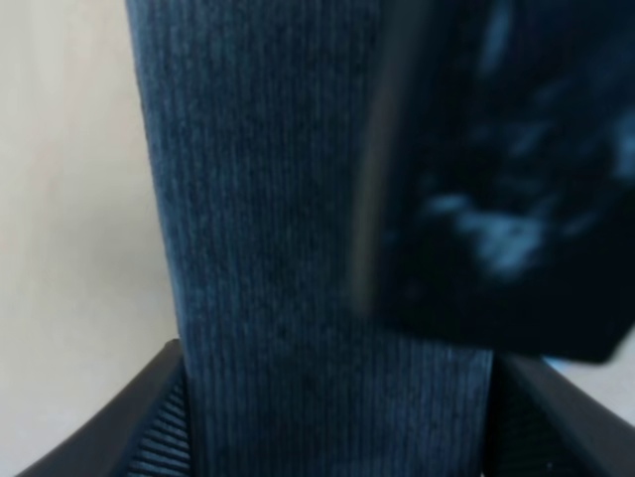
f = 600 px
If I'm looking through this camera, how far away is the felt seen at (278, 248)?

3.7 inches

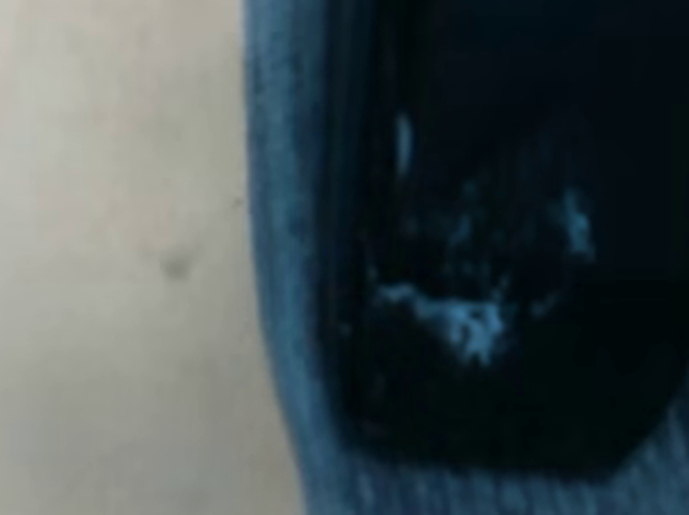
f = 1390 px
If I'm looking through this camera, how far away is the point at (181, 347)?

15.4 inches

